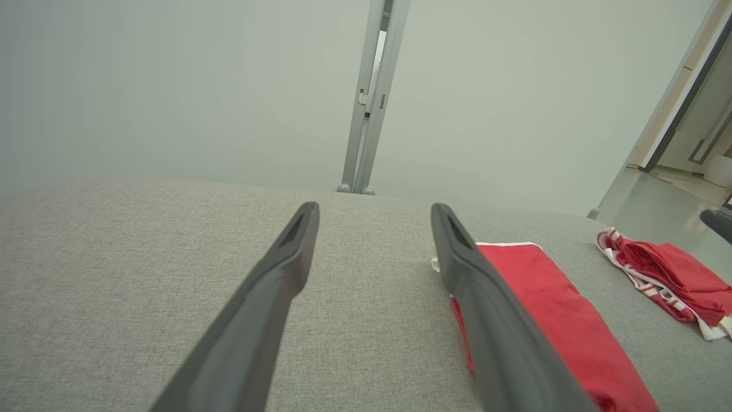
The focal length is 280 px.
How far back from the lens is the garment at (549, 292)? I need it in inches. 10.2 in.
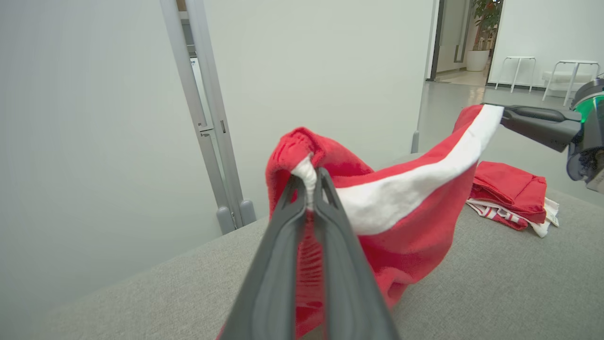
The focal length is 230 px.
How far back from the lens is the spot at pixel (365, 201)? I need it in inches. 4.5 in.
